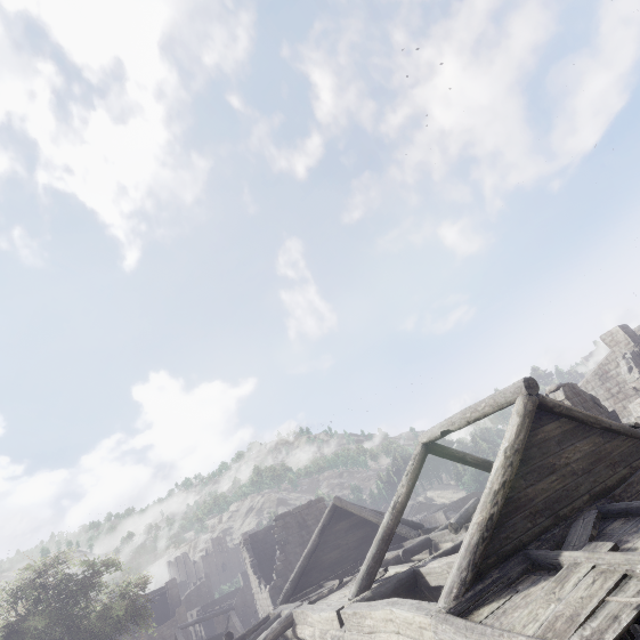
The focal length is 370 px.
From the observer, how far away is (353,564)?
17714 mm

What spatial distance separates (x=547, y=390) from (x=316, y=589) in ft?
44.6

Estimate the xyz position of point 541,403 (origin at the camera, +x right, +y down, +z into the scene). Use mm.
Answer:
(5130, 1967, 8397)

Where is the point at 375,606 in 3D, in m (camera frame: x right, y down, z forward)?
(1.14, 5.85, 7.15)

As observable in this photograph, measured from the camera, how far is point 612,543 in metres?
5.60

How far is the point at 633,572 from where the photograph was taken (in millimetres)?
4823

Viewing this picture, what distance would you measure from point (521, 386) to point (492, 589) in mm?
4322

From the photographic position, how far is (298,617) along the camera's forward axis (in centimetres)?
1157

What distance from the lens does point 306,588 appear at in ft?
54.3

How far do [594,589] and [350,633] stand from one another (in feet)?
19.0

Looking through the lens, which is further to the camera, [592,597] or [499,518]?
[499,518]

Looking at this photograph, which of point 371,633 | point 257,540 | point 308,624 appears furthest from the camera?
point 257,540

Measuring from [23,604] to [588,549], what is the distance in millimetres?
21508

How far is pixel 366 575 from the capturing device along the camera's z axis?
30.7ft

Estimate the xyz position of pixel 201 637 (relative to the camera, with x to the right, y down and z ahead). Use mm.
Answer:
(-20111, 53995, 59197)

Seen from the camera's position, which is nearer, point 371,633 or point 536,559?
point 536,559

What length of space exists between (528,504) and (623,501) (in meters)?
2.53

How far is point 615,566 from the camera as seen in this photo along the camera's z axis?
16.5 feet

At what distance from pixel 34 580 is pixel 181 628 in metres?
22.4

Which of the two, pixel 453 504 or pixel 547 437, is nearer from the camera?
pixel 547 437

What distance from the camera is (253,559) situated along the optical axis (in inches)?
1065

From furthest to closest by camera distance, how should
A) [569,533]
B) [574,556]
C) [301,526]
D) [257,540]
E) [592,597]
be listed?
1. [257,540]
2. [301,526]
3. [569,533]
4. [574,556]
5. [592,597]

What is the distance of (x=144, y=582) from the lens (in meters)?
18.7
